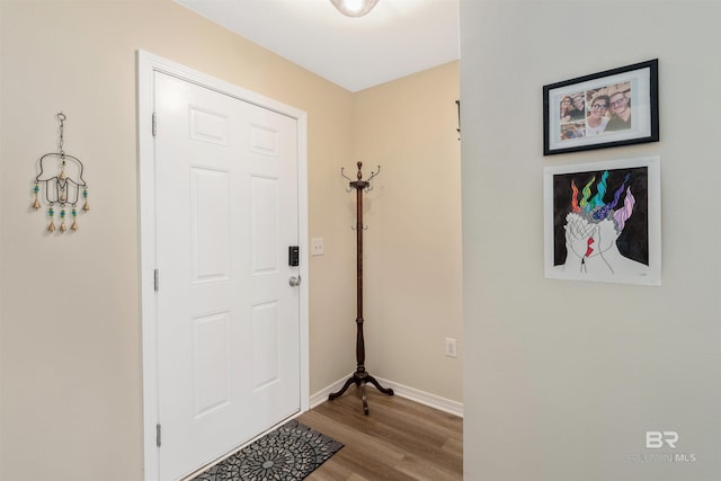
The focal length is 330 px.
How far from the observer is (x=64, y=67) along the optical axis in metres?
1.33

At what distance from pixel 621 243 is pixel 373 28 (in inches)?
66.0

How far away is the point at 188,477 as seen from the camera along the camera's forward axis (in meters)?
1.68

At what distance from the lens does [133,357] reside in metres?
1.52

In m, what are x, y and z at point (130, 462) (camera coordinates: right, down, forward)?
(-1.04, 1.01, 1.50)

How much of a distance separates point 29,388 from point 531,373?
1828 mm

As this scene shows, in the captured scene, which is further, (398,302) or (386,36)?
(398,302)

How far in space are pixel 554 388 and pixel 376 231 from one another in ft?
5.68

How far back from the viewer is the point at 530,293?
3.58 feet

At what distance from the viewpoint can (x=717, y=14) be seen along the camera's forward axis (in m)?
0.83

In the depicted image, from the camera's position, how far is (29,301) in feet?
4.11

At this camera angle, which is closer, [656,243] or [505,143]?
[656,243]

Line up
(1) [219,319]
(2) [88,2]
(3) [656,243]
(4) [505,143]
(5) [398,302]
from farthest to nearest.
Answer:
(5) [398,302]
(1) [219,319]
(2) [88,2]
(4) [505,143]
(3) [656,243]

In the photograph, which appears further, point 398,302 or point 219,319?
point 398,302

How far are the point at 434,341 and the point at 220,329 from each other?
144cm

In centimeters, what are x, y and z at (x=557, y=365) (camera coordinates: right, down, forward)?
(62, 40, 105)

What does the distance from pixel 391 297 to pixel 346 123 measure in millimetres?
1441

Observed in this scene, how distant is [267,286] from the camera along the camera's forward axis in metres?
2.10

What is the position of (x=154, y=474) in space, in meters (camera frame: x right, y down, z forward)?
(-0.97, 1.11, 1.57)

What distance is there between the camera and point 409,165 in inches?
96.6

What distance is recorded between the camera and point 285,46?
2.05 meters

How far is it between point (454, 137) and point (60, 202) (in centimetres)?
212

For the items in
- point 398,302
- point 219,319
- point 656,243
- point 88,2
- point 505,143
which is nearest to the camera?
point 656,243
